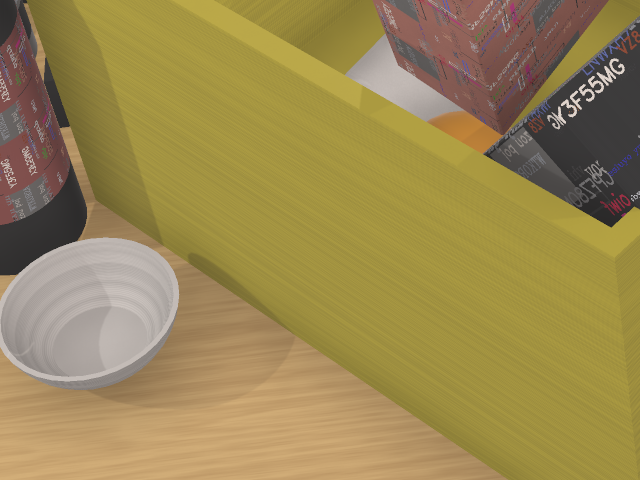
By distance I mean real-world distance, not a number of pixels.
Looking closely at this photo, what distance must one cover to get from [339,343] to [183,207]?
11.4 centimetres

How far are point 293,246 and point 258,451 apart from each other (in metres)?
0.106

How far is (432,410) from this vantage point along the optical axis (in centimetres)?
111.1

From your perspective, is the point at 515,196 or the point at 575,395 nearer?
the point at 515,196

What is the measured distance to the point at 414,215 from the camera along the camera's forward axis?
992 millimetres

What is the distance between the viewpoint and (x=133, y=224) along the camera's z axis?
4.113 feet

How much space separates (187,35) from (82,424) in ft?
0.754

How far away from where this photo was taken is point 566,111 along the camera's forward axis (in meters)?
0.903

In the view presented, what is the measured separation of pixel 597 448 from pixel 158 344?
256 millimetres

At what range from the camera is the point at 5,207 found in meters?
1.206

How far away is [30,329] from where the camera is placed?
1.196m

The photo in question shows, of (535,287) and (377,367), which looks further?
(377,367)

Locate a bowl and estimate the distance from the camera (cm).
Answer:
(89,313), 121.0 cm

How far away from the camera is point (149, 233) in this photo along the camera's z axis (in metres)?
1.244

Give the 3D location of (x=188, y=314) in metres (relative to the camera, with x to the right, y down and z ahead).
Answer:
(-0.070, 0.040, 1.203)

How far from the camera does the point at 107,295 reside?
1212mm

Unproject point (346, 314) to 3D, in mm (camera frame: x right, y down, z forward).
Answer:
(13, 37, 1115)
